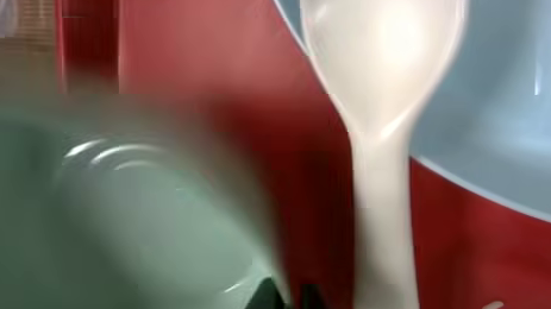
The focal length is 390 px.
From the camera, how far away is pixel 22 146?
153 millimetres

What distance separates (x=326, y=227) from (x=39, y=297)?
0.372ft

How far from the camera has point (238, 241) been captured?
136 millimetres

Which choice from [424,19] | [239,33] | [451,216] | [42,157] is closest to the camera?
[424,19]

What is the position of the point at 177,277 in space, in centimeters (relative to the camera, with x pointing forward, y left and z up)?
(14.1, 3.5, -4.5)

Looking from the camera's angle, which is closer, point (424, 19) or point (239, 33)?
point (424, 19)

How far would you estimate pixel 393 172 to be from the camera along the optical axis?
0.092 m

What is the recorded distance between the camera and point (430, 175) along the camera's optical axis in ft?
0.349

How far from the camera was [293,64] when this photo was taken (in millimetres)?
120

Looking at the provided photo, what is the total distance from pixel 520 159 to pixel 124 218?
12.9cm

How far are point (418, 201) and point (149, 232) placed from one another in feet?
0.310

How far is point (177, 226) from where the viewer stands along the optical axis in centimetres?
14.0

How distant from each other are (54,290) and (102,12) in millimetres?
107

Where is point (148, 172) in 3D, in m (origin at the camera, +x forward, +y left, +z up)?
(0.142, 0.046, -0.007)

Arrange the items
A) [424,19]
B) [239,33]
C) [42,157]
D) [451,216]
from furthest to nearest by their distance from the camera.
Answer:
[42,157] > [239,33] > [451,216] > [424,19]

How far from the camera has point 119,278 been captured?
0.146 metres

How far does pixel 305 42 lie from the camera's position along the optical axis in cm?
9.3

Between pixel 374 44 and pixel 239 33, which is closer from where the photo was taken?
pixel 374 44

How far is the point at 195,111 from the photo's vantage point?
0.456ft

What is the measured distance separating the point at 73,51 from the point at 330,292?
5.05 inches

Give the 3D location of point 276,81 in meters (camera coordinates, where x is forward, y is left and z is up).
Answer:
(0.124, -0.001, 0.023)

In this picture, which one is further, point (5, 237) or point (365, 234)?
point (5, 237)

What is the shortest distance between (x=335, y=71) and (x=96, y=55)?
10.3 centimetres
